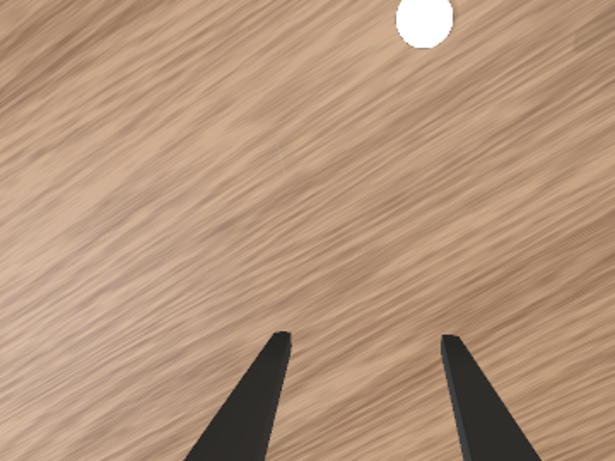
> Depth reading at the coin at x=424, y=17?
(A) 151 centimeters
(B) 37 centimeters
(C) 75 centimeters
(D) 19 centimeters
(D)
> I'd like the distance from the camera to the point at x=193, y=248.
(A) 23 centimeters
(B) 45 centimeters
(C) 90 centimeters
(A)
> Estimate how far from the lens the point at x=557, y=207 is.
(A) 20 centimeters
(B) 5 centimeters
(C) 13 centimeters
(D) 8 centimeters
(A)
